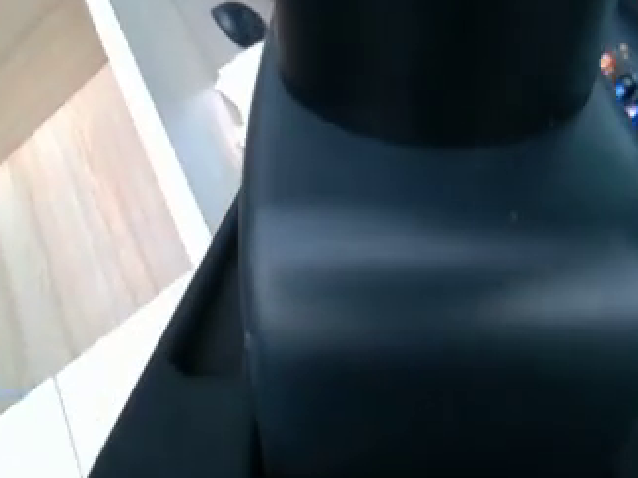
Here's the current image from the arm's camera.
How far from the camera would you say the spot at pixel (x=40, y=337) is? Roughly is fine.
About 50 inches from the camera.
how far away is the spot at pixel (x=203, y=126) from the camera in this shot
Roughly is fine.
Somewhere near 19 inches.
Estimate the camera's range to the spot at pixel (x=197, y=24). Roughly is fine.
I'd estimate 24 inches.
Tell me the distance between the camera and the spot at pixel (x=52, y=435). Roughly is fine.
Maybe 17 inches.
